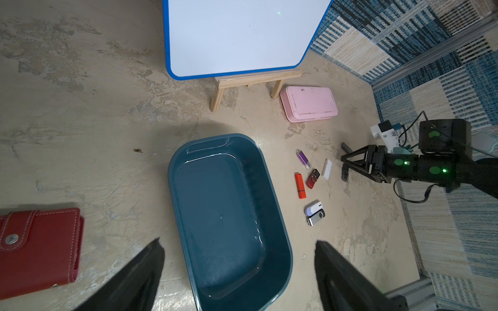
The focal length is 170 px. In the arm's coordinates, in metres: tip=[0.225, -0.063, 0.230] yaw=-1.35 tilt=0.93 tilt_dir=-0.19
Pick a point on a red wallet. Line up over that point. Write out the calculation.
Red wallet: pixel (40, 237)
Spot straight below the gripper: (185, 233)
Offset right in the image ≈ -0.147 m
Offset up in the image ≈ -0.003 m
Image right, in the arm's axes = (cos(yaw), sin(yaw)) = (cos(-1.35), sin(-1.35)) = (0.219, -0.976)
Image up, in the arm's axes = (-sin(yaw), cos(yaw)) = (0.976, 0.219)
Move = offset right × image right + offset up × image up = -0.147 × (0.219, -0.976) + (-0.003) × (0.976, 0.219) = (-0.035, 0.143) m
New position = tip + move = (0.225, -0.063) + (-0.035, 0.143) = (0.190, 0.080) m
Length of the move = √((-0.035)² + 0.143²) = 0.147 m
Already lined up (within 0.02 m)? 0.147 ≥ 0.02, so no
